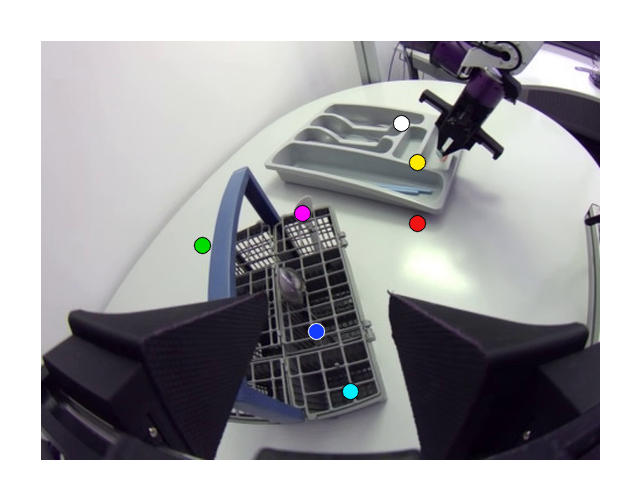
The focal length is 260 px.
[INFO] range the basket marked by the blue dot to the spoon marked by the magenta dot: 0.132 meters
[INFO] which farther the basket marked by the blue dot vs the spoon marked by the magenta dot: the spoon
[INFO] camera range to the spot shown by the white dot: 0.500 meters
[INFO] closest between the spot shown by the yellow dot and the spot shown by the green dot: the spot shown by the yellow dot
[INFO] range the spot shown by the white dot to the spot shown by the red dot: 0.252 meters
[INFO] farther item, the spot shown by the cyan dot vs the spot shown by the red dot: the spot shown by the red dot
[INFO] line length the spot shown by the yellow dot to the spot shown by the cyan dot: 0.386 meters
